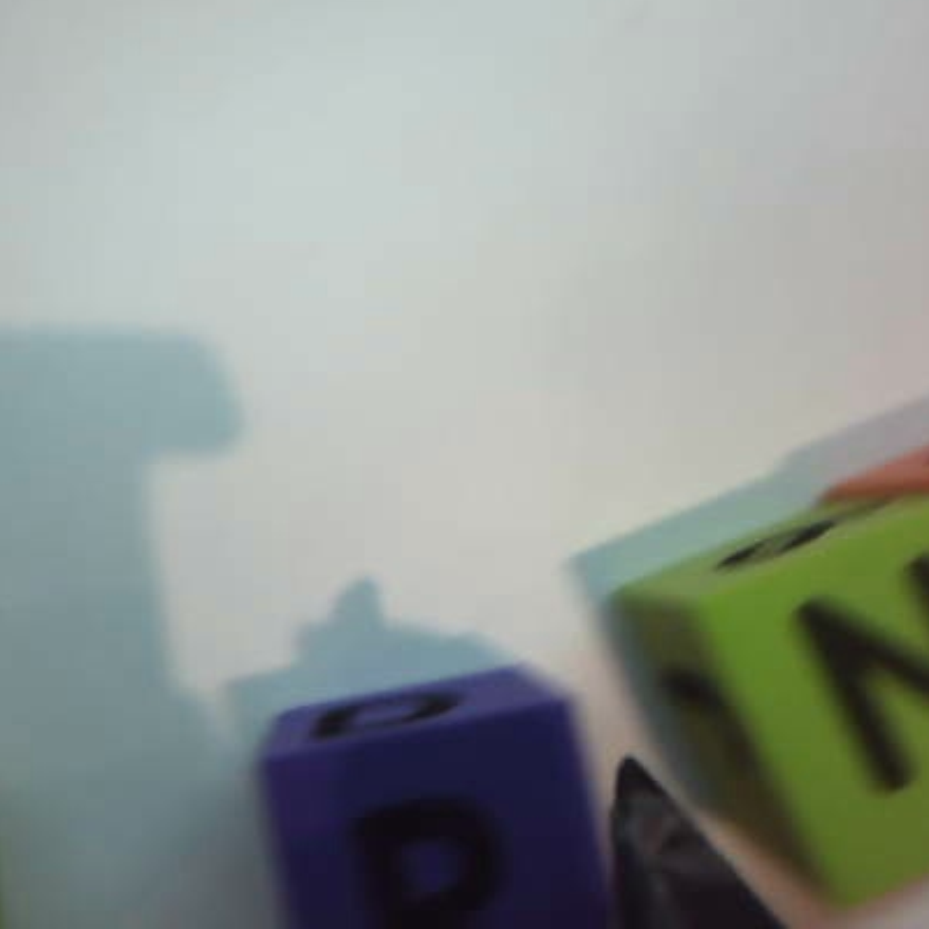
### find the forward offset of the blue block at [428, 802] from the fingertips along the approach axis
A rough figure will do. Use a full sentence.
Measured along the approach axis, the fingertips are short of the blue block at [428, 802] by 4cm.

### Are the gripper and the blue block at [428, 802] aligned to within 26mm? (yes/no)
No

